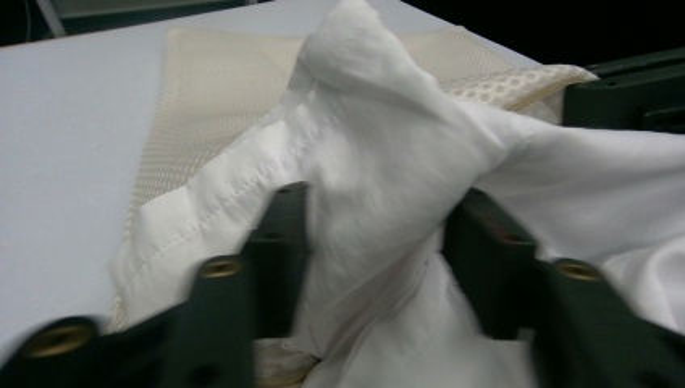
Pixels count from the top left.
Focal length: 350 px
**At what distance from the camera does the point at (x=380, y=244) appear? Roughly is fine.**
Approximately 9 cm.

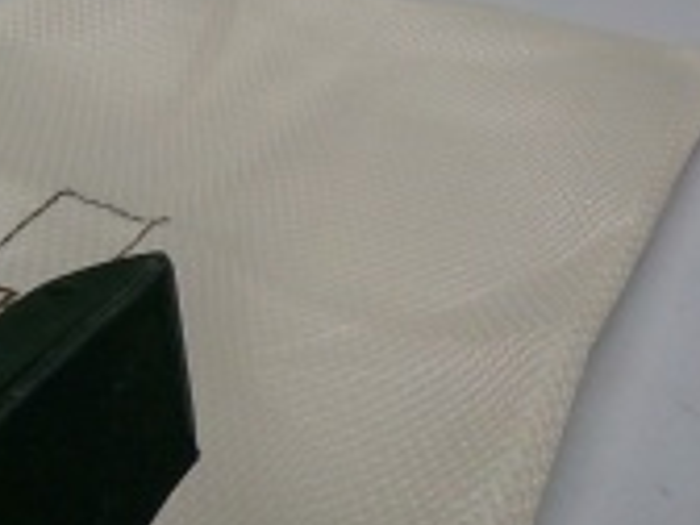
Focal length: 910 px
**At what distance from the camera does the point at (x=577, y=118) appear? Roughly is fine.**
Approximately 32 cm.

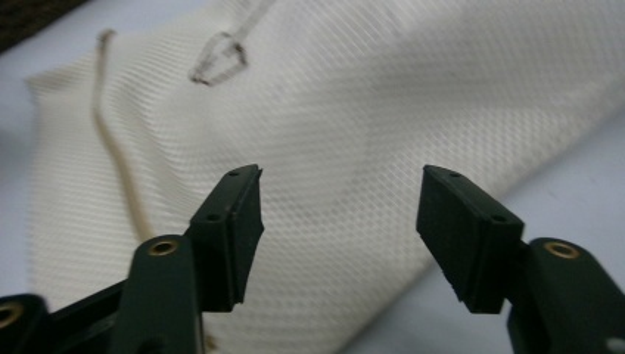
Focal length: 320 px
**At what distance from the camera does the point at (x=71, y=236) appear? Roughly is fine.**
Approximately 17 cm.

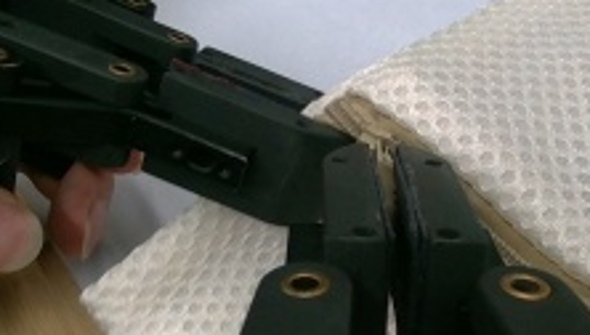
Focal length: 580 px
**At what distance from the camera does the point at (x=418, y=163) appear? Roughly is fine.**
Approximately 10 cm.

